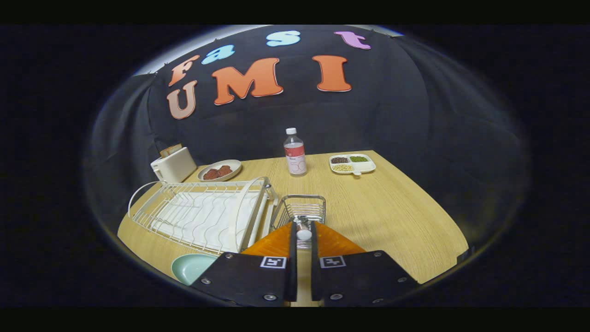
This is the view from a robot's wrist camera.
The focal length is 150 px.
Input: If I'm looking through this camera, how far away is pixel x=288, y=152? [mm] No need to be exact. Write numbers in words.
Output: Four hundred sixty-one millimetres.
Input: What depth does the camera see pixel x=381, y=105 at? [mm] No need to be exact. Write numbers in words.
Output: Five hundred sixty-four millimetres.
Input: Between pixel x=253, y=79 and pixel x=359, y=132, which is at greater depth?
Output: Pixel x=359, y=132.
Input: How far do you reckon pixel x=253, y=79 is from pixel x=381, y=105? [mm] No need to be exact. Write numbers in words.
Output: Five hundred ninety-four millimetres.
